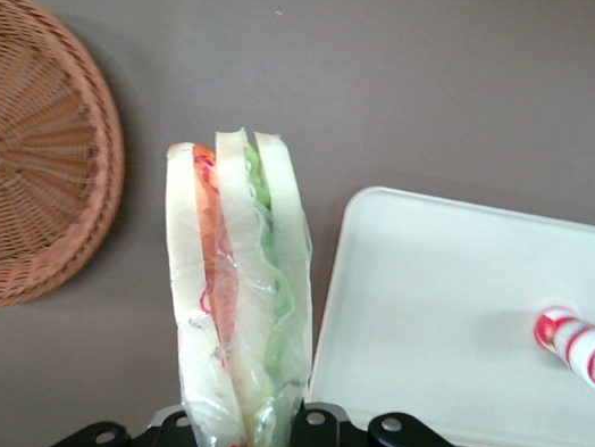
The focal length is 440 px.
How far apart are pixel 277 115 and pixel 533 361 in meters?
0.386

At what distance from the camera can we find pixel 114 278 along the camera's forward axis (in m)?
0.454

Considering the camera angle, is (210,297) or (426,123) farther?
(426,123)

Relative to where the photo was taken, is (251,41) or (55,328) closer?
(251,41)

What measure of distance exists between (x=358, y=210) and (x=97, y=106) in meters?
0.265

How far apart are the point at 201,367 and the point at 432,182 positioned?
1.242 feet

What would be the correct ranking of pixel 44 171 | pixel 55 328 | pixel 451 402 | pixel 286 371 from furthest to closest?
pixel 451 402 > pixel 55 328 > pixel 44 171 > pixel 286 371

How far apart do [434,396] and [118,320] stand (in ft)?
1.167

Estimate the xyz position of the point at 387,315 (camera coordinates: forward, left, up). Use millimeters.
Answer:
(475, -96, -98)

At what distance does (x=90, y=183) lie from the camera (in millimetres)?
423

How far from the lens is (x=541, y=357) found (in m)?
0.494

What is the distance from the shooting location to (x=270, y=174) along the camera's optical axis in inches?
6.25

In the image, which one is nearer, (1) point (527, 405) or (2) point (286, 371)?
(2) point (286, 371)

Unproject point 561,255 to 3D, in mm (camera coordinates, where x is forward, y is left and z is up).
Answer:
(475, -280, -34)

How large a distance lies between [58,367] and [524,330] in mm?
508

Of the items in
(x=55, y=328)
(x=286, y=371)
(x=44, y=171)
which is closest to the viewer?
(x=286, y=371)

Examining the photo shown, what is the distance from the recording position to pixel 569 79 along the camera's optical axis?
44.8 cm

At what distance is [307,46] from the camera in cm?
42.9

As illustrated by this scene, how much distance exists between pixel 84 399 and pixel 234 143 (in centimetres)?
43.2

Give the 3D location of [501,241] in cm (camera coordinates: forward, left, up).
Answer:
(46.9, -21.4, -1.9)

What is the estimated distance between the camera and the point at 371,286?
0.468 m

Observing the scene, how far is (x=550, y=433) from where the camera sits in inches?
20.16

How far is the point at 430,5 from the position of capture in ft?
1.410
